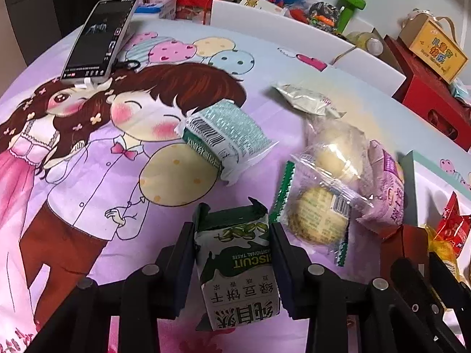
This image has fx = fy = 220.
1. Is more or less of the phone found on the photo's left half than on its right half?
more
2. Suppose the small green-checked packet at (220,133) stays put and the phone is blown toward it. Would the phone drift to the right in the photo?
yes
3. Sweeping upward from the bottom border of the picture, would the phone be reached before the small green-checked packet at (220,133)?
no
